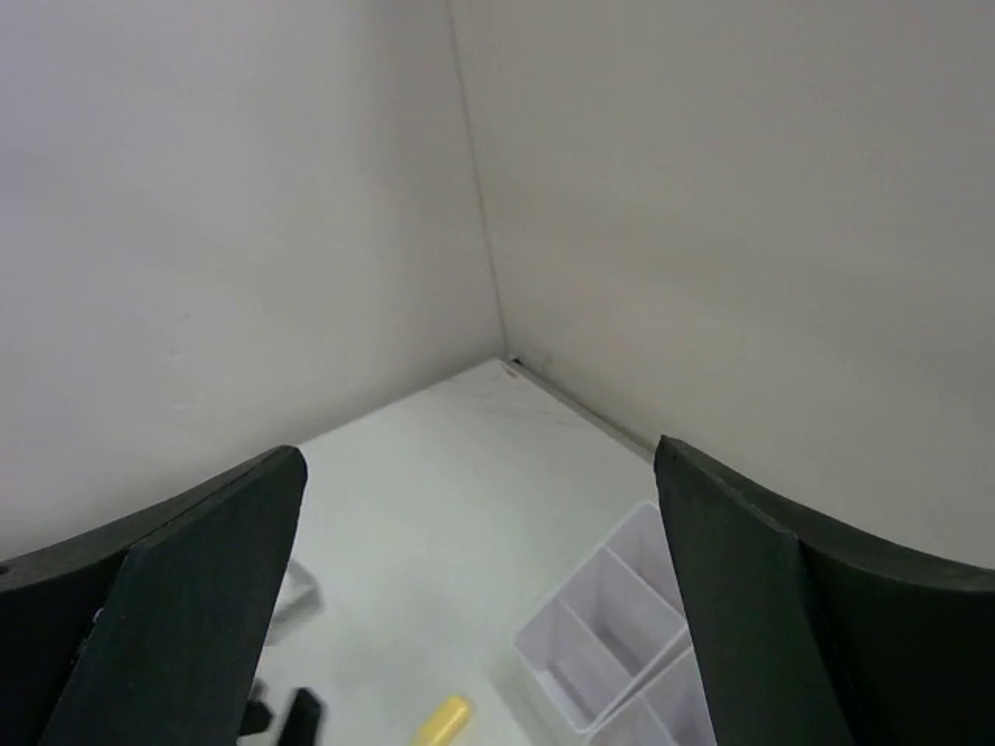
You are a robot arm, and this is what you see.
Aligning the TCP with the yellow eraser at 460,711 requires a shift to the left.
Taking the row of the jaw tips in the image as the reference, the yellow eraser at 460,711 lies below it.
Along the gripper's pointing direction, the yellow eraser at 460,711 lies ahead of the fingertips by 2.9 centimeters.
